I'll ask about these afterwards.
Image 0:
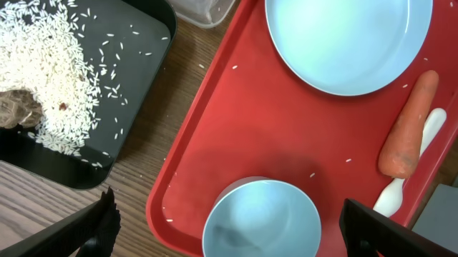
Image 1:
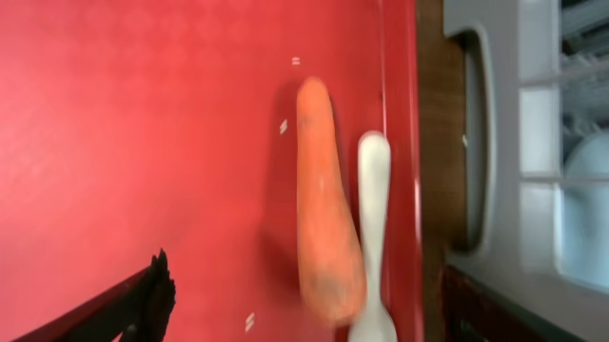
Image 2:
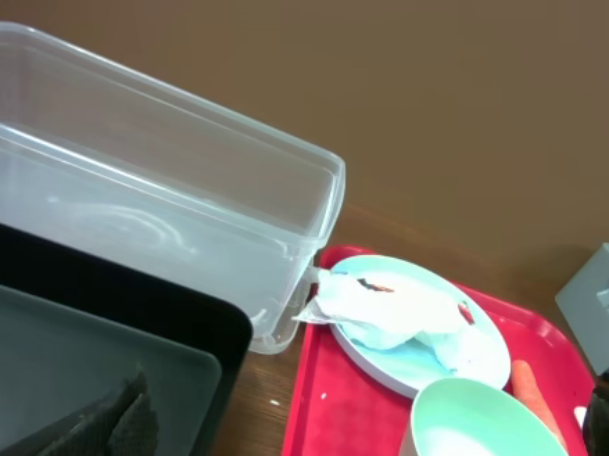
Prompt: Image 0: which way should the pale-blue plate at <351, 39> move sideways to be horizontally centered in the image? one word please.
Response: left

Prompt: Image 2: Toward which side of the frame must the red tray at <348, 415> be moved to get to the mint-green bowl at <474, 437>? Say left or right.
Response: right

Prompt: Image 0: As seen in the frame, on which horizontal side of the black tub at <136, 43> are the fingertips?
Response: right

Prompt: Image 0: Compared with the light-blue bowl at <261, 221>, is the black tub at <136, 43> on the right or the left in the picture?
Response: left

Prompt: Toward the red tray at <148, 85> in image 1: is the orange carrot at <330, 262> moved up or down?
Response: up

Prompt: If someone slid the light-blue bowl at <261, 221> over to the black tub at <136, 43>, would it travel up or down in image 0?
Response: up

